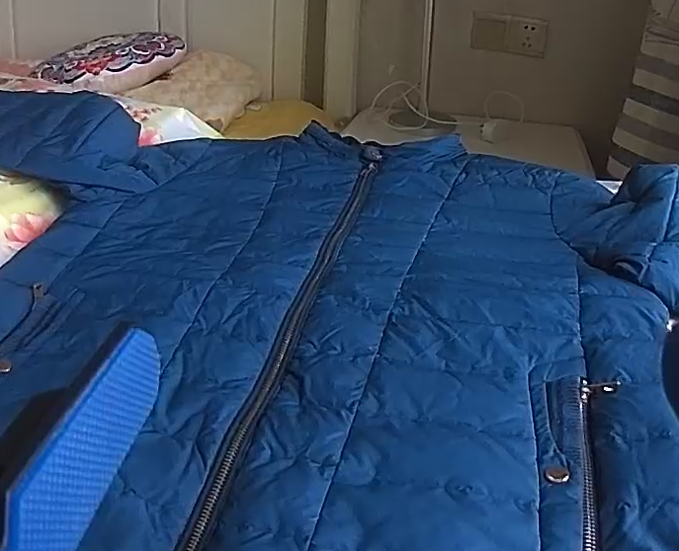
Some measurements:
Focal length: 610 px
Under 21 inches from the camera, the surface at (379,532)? yep
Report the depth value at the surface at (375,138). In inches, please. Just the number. 47.8
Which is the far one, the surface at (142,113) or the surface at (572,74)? surface at (572,74)
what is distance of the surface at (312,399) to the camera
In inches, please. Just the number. 14.7
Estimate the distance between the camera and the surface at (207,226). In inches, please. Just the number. 22.0
